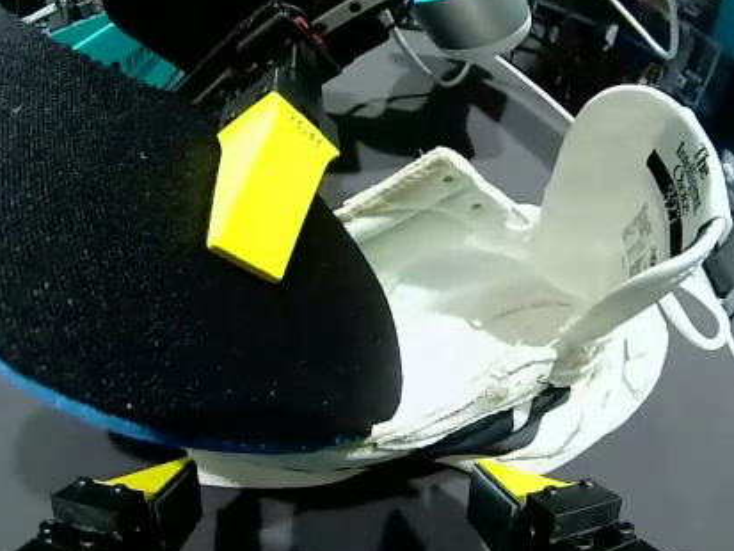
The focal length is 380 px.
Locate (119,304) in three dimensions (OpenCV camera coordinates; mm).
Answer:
(-37, 3, 48)

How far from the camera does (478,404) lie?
0.320 feet

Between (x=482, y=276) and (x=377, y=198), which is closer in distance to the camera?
(x=377, y=198)

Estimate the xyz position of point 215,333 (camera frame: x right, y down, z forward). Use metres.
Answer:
(-0.027, 0.010, 0.063)

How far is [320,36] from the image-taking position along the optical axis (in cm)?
11.7

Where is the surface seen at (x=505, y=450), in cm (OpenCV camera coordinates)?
(5.9, 7.1, 13.7)

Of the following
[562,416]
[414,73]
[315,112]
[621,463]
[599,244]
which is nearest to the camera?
[315,112]

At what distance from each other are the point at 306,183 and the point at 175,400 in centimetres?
5.9

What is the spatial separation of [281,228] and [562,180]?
97 mm

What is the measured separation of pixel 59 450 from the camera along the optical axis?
0.144m

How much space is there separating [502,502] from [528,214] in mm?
105

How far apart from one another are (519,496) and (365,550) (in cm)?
10.6

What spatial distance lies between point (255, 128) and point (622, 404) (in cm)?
19.9

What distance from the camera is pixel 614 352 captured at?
14.7 centimetres

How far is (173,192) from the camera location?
0.067 m

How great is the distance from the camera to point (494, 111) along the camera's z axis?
462 millimetres

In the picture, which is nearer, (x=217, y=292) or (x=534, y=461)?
(x=217, y=292)

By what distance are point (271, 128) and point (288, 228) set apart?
24 mm

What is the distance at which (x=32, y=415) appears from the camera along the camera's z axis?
0.153m

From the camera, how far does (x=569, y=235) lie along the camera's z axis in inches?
5.05

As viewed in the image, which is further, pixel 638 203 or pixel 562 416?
pixel 562 416

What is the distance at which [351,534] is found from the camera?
0.475 ft

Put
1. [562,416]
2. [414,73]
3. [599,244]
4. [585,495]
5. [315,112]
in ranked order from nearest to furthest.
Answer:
[585,495], [315,112], [599,244], [562,416], [414,73]
